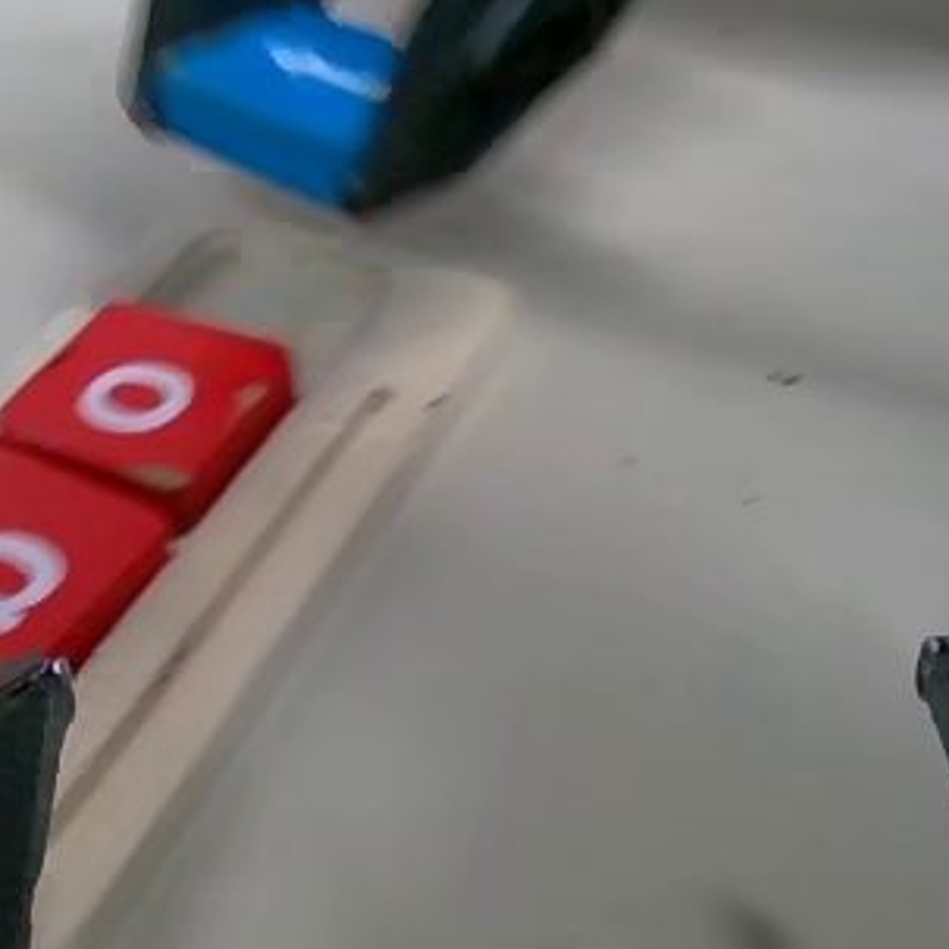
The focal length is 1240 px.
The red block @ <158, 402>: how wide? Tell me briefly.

To grasp the red block @ <158, 402>, the gripper must open about 3.2 cm.

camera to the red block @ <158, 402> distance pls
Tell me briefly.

From the lens, the red block @ <158, 402> is about 16.9 cm away.

